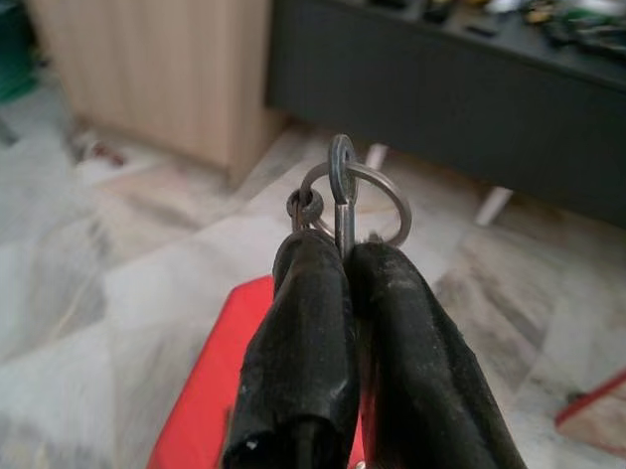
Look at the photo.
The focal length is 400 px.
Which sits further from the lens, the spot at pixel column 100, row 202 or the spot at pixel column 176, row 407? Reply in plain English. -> The spot at pixel column 100, row 202 is more distant.
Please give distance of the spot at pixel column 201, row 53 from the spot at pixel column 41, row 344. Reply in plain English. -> Approximately 725 mm.
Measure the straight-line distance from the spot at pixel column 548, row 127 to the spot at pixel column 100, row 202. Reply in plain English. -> The distance is about 1160 mm.
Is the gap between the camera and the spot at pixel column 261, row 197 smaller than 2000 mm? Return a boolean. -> True
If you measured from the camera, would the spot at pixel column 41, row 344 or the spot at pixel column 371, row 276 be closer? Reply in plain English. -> The spot at pixel column 371, row 276.
